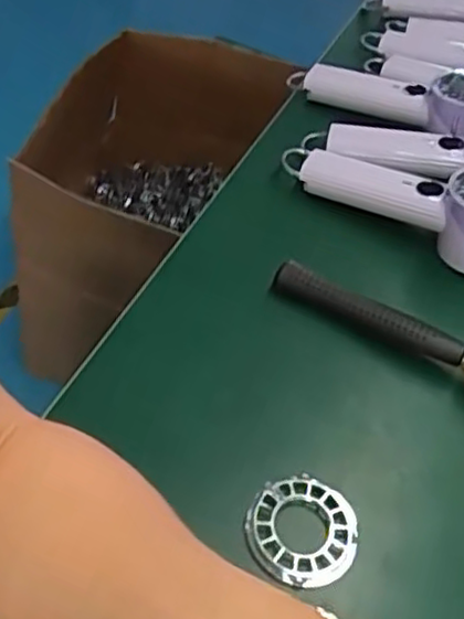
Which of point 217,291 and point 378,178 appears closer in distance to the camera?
point 217,291

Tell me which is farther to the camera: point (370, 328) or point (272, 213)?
point (272, 213)

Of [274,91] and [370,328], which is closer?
[370,328]

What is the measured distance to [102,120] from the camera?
131.8 cm

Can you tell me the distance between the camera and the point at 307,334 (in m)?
0.51

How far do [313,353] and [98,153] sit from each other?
0.99 metres

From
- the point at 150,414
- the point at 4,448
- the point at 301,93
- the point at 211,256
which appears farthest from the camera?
the point at 301,93

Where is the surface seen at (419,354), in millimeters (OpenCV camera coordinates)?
(123, 29, 496)

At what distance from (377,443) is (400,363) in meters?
0.06

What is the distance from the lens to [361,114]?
651 mm

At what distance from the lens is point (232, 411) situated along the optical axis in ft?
1.57

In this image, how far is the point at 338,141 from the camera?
618 mm

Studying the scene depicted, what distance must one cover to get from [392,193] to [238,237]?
0.13 m

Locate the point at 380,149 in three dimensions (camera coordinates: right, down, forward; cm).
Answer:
(12.3, -13.3, 60.9)

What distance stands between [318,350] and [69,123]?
98.5 cm

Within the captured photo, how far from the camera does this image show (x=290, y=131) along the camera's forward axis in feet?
2.07

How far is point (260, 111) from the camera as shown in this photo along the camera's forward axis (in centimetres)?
122.6

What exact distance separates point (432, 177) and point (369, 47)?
9.66 inches

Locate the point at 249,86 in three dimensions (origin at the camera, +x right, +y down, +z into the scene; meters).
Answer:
(0.029, -0.375, 1.224)

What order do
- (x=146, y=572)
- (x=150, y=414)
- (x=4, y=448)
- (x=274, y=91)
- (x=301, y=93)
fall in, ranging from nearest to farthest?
1. (x=146, y=572)
2. (x=4, y=448)
3. (x=150, y=414)
4. (x=301, y=93)
5. (x=274, y=91)

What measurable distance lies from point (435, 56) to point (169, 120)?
0.64 metres

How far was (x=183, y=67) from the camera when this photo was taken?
47.80 inches

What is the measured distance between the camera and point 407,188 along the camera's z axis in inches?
22.50
